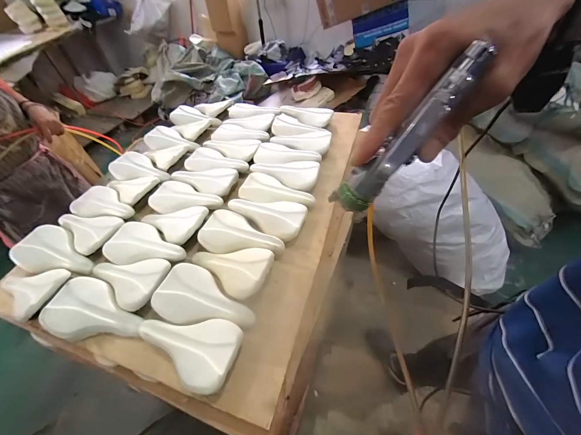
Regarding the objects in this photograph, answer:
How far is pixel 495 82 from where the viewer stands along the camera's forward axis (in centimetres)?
17.0

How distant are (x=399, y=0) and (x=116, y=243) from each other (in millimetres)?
2710

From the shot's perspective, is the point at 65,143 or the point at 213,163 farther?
the point at 65,143

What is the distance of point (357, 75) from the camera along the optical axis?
2102 millimetres

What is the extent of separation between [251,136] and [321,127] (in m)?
0.279

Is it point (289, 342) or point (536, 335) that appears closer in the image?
point (536, 335)

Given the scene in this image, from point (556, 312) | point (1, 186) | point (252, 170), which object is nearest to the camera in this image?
point (556, 312)

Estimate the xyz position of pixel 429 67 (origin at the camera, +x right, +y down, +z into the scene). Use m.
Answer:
(0.089, -0.096, 0.168)

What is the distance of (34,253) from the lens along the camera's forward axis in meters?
0.700

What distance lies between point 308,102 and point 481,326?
6.898 feet

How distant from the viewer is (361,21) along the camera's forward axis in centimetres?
229.3

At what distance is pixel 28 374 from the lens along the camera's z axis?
1.332m

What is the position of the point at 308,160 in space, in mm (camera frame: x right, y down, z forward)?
(60, -188, 866)

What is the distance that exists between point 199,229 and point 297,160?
1.252 feet

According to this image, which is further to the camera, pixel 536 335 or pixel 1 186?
pixel 1 186

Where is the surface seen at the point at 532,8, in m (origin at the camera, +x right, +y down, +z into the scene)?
(0.154, -0.133, 0.167)

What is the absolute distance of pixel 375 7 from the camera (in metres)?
2.233

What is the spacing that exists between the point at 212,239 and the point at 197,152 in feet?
1.421

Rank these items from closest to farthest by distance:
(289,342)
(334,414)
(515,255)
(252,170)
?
(289,342), (252,170), (334,414), (515,255)

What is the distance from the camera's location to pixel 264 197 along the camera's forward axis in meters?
0.762

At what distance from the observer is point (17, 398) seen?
1.273m

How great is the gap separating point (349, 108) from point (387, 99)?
2.324m

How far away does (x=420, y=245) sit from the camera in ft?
4.428
